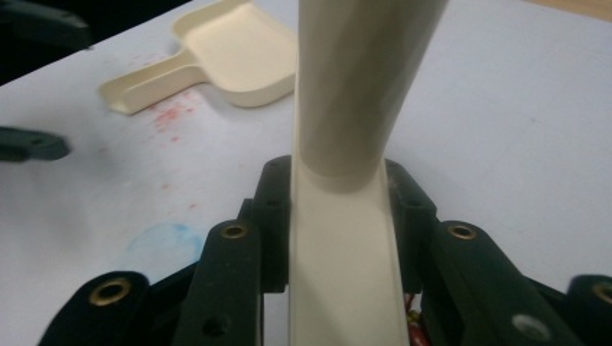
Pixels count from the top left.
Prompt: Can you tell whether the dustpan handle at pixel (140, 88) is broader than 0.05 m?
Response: no

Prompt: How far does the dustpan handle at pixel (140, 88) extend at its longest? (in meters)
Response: 0.082 m

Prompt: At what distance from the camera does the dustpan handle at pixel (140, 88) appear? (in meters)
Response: 0.256 m

